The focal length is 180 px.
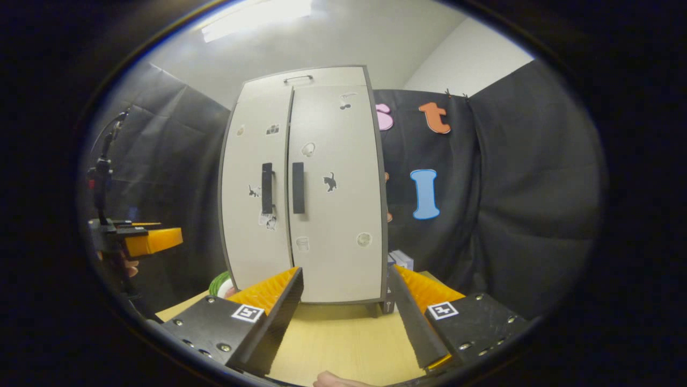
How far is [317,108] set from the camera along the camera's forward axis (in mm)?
481

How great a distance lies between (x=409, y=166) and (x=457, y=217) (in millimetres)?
472

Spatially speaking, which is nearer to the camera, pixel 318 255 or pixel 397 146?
pixel 318 255

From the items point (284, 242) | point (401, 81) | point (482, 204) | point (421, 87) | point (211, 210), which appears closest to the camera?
point (284, 242)

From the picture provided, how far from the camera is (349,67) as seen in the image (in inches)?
19.78

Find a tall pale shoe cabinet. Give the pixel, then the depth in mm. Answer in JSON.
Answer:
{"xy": [306, 188], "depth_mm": 463}

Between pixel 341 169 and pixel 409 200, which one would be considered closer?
pixel 341 169

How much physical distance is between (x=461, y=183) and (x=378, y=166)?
0.743m

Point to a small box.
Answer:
(400, 260)

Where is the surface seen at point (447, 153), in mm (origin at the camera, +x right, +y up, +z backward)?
(637, 308, -900)

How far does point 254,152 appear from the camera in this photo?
1.460ft

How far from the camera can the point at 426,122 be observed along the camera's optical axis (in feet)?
3.000

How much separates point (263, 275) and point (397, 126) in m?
1.080

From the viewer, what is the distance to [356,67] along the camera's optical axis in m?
0.503

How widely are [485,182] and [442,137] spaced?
0.438 metres

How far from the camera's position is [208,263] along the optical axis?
2.061 feet

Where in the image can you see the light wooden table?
(343, 338)

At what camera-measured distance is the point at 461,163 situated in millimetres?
879

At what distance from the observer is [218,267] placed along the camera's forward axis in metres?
0.660

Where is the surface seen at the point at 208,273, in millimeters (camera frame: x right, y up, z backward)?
(-720, -452, -609)
